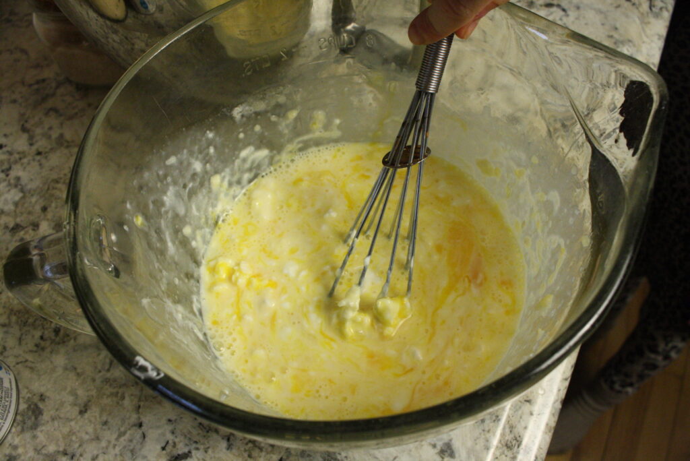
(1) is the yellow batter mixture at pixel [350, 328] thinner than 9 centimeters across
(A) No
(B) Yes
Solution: (A)
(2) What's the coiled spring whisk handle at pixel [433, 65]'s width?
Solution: 1.0 centimeters.
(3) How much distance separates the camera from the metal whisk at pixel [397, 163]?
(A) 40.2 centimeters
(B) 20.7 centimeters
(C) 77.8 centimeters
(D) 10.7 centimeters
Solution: (A)
